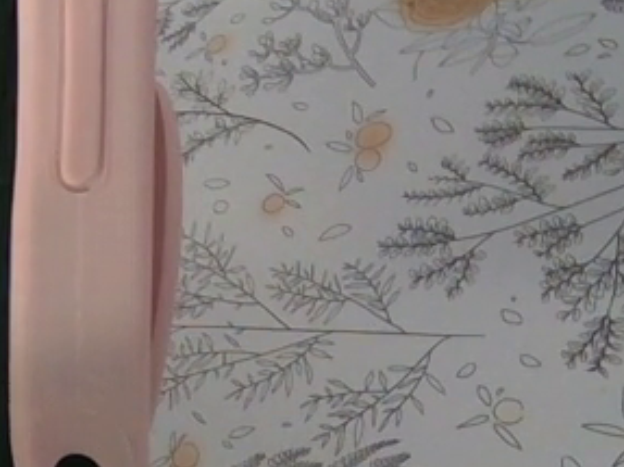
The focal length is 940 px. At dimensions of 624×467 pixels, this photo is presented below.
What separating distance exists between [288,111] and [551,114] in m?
0.096

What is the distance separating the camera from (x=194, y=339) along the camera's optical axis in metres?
0.336

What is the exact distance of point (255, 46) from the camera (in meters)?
0.391

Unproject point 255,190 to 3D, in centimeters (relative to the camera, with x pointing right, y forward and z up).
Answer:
(-2.3, 35.7, 1.6)

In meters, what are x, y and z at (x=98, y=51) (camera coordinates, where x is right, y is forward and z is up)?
(-0.018, 0.076, 0.015)

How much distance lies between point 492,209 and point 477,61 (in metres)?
0.059

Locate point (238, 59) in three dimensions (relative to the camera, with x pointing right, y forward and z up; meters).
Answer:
(-0.032, 0.392, 0.071)

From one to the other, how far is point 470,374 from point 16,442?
0.232 meters

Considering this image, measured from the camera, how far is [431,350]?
0.984 ft

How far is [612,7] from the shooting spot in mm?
333

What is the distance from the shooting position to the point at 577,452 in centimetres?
26.9

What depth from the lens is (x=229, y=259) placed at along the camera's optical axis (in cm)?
34.6

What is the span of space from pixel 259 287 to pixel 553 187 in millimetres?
100

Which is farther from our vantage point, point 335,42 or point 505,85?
point 335,42

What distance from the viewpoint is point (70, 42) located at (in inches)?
2.98

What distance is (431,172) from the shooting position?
1.082ft

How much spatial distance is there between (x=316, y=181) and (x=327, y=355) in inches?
2.68

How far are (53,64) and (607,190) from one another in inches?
9.89

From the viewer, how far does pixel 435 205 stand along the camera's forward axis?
32.3 centimetres
